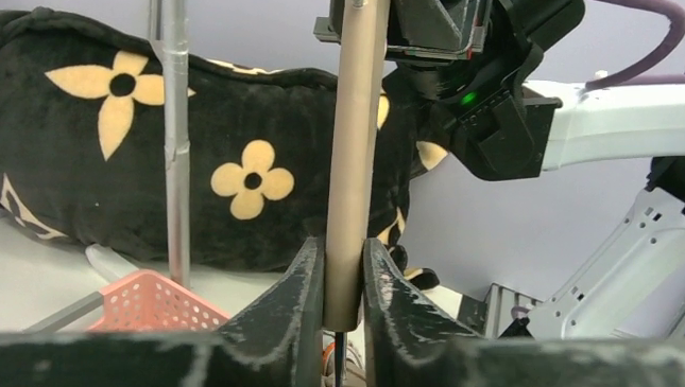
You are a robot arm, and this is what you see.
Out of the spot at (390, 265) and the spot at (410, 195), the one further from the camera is the spot at (410, 195).
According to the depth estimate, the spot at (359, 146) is 0.138 meters from the camera.
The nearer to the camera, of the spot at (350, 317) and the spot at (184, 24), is the spot at (350, 317).
